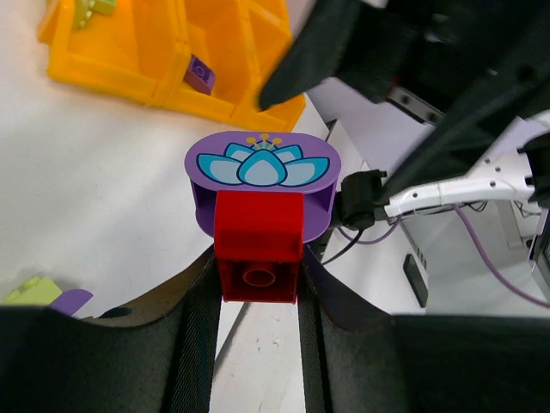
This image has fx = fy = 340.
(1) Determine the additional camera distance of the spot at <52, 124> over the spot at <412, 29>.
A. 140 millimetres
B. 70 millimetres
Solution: A.
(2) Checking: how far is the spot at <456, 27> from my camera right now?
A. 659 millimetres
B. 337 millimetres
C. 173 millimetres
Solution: C.
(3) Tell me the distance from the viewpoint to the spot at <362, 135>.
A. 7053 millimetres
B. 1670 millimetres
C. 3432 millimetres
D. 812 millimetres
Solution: D.
